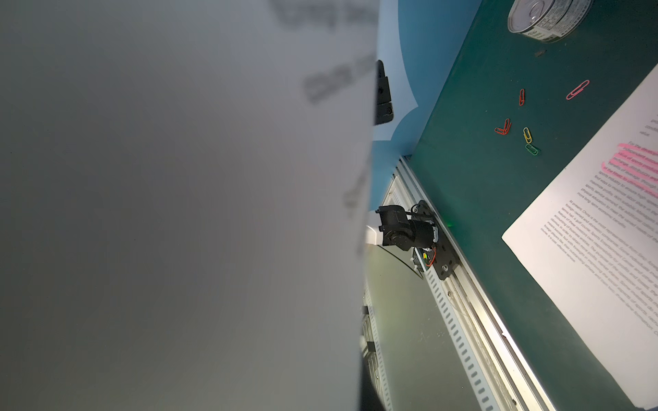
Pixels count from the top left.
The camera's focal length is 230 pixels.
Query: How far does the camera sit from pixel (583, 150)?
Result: 30.8 centimetres
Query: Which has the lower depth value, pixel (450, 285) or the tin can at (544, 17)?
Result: the tin can at (544, 17)
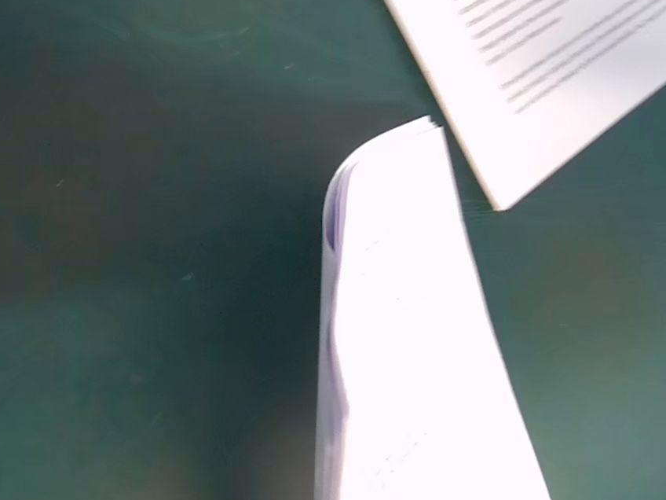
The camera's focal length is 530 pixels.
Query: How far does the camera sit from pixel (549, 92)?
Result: 27.0 centimetres
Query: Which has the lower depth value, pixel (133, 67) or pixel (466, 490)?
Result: pixel (133, 67)
